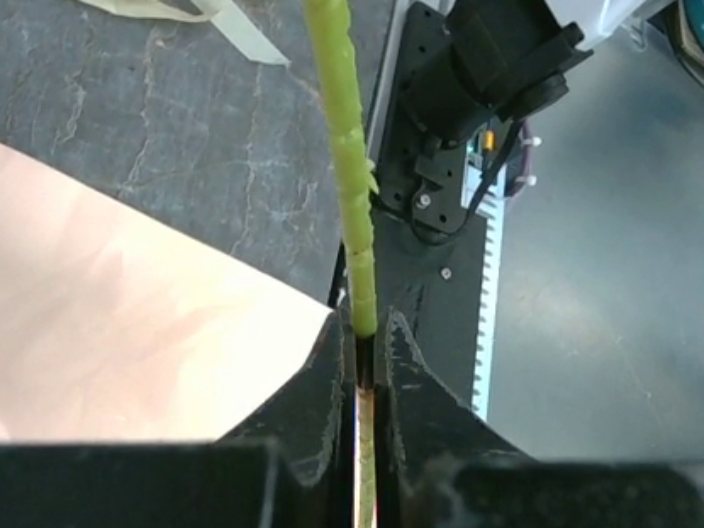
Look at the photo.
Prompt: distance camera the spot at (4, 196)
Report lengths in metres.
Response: around 0.336 m

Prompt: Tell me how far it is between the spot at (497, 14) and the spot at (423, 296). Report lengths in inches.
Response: around 7.4 in

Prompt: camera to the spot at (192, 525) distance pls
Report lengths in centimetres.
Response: around 3.2 cm

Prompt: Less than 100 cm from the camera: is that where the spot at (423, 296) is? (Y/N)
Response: Y

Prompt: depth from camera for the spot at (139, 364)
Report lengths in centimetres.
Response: around 35.3 cm

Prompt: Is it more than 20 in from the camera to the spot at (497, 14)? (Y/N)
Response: N

